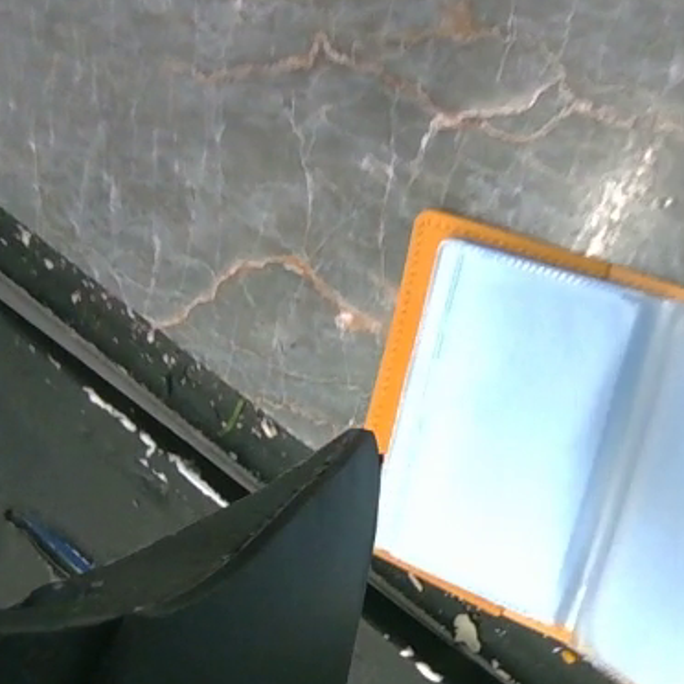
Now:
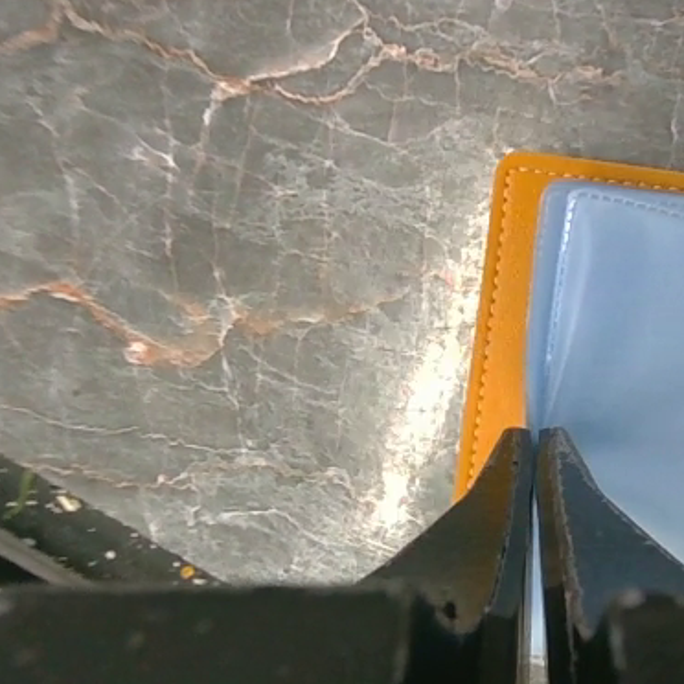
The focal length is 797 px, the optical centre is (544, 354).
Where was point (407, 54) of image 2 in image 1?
[593, 109]
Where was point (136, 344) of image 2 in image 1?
[345, 314]
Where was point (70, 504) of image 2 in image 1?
[270, 431]
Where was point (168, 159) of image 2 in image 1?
[389, 170]
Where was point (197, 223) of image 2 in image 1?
[406, 224]
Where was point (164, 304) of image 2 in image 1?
[371, 284]
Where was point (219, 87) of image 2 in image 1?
[437, 118]
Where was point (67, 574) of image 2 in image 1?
[259, 485]
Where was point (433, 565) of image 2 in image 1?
on the gripper
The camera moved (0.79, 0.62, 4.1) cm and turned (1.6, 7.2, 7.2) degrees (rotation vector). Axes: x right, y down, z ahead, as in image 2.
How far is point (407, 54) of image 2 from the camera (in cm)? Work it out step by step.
In image 1: (593, 109)
Lens distortion: small
Corrected for the turn = (593, 109) rotated by (-1.6, -7.2, -7.2) degrees = (463, 135)
Parallax in y = 135 - 54 = 81 px
Pixels from centre = 135 - 354 = -219 px
Depth = (focal length * move down - pixels from centre * move ahead) / parallax = (797 * 0.62 - (-219) * 4.1) / 81 = (494.14 - (-897.9)) / 81 = 1392.04 / 81 = 17.2 cm
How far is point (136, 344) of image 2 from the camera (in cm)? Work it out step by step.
In image 1: (345, 314)
Lens distortion: small
Corrected for the turn = (345, 314) rotated by (-1.6, -7.2, -7.2) degrees = (233, 368)
Parallax in x = 233 - 136 = 97 px
Pixels from centre = 233 - 544 = -311 px
Depth = (focal length * move right - pixels from centre * move ahead) / parallax = (797 * 0.79 - (-311) * 4.1) / 97 = (629.63 - (-1275.1)) / 97 = 1904.73 / 97 = 19.6 cm
